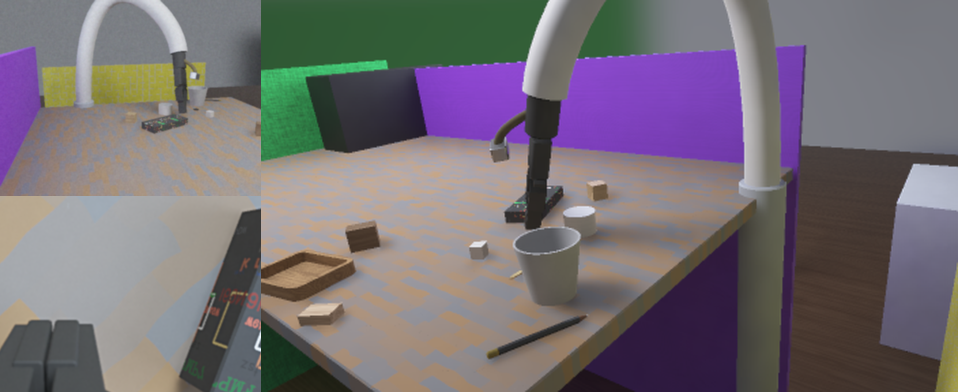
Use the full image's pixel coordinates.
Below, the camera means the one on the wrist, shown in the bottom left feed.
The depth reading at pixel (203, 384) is 14.6 centimetres.
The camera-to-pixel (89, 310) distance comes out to 14.9 centimetres.
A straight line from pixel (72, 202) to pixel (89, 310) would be 3.8 centimetres long.
